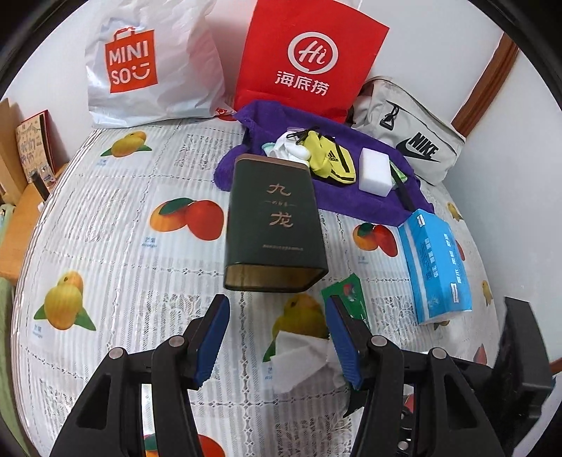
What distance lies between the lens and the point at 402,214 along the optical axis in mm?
283

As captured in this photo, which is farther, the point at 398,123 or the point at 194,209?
the point at 398,123

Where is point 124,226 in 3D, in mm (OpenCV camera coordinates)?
(-167, -20, 192)

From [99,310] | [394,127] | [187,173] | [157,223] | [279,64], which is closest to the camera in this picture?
[99,310]

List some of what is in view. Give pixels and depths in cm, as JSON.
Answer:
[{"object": "dark tin", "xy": [274, 225], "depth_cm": 16.6}, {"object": "fruit-print tablecloth", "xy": [105, 229], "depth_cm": 18.3}]

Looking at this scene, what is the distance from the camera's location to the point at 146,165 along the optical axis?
238mm

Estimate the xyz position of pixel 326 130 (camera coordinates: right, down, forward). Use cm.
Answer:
(9.6, -22.2, 37.4)

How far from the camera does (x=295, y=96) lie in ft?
1.088

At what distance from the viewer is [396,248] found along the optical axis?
28.8cm

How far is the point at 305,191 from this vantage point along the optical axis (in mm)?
196

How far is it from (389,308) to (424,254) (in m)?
0.091

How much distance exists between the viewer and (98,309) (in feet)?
0.473

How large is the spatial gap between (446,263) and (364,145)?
0.292 metres

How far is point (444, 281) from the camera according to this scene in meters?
0.207

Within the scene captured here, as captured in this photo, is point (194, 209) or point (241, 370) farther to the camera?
point (194, 209)

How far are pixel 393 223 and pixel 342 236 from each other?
0.355 feet

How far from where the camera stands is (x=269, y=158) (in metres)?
0.206

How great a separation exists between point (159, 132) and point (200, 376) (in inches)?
13.79
